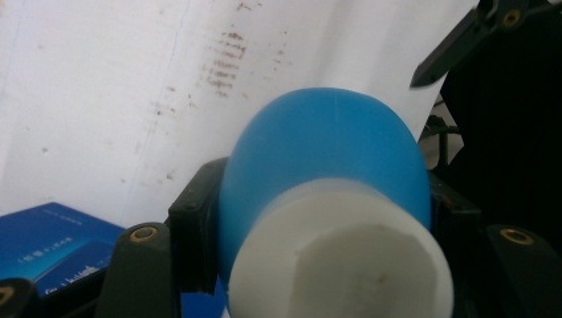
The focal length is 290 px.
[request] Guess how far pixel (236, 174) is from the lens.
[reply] ~7.9 cm.
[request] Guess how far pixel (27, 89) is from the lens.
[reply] ~33.9 cm.
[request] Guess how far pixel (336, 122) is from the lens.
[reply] ~7.6 cm.
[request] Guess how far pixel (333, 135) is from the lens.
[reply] ~7.4 cm.
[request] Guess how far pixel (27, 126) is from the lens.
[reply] ~34.4 cm.
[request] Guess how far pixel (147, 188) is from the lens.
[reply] ~34.9 cm.
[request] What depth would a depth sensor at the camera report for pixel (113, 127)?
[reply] ~34.1 cm.
